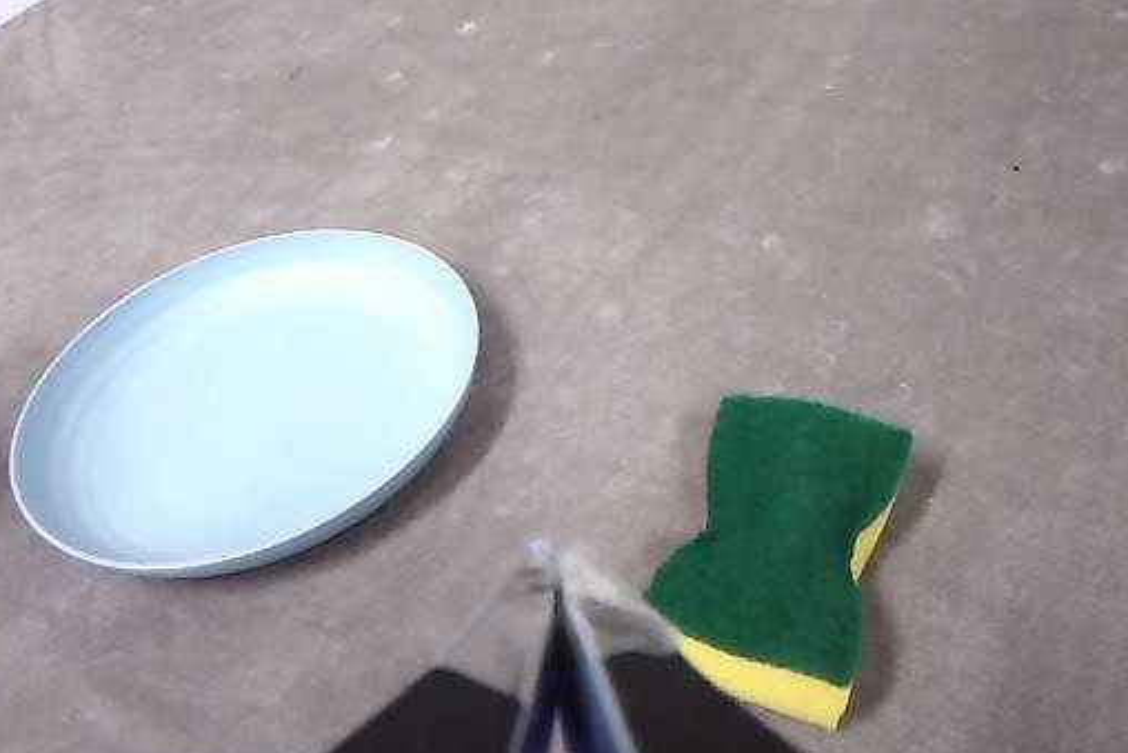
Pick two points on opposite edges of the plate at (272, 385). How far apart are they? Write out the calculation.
True size: about 19.9 cm
Edges: (24, 516), (469, 294)
Size in pixels = sqrt((469 - 24)^2 + (516 - 294)^2) = 497 px
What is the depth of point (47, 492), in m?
0.415
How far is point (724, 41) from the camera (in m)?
0.623
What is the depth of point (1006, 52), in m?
0.557
